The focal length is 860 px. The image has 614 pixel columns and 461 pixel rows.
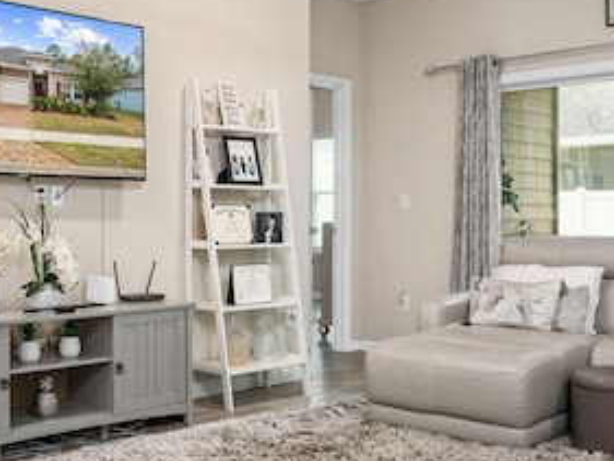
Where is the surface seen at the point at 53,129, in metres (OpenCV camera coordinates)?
(-1.28, -0.51, 4.26)

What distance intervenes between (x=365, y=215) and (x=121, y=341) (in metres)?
3.20

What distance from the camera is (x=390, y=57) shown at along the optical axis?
6.81 metres

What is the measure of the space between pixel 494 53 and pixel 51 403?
13.1ft

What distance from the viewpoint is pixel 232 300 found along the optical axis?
510 centimetres

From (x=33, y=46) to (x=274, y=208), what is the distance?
1.91 meters

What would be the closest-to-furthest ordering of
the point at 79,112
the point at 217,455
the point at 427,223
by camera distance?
the point at 217,455, the point at 79,112, the point at 427,223

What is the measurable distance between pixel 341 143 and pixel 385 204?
1.97 feet

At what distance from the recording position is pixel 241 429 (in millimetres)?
4062

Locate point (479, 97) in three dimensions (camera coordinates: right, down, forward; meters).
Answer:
(1.22, -0.94, 6.19)

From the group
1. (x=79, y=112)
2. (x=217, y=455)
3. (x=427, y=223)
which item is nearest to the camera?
(x=217, y=455)

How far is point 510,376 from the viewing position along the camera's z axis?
12.2 ft

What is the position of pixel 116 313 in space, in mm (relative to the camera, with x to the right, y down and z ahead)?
(-925, 403, 4109)

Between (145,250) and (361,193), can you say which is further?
(361,193)

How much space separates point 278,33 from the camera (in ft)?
18.3

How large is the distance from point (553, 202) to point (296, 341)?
222 centimetres

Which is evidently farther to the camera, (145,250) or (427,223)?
(427,223)

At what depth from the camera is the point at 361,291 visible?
6.95 meters

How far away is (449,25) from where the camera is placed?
6.47 m

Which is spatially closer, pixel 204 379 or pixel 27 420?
pixel 27 420

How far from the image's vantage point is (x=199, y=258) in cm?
513

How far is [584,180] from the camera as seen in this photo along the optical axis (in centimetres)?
610

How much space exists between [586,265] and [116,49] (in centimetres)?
282
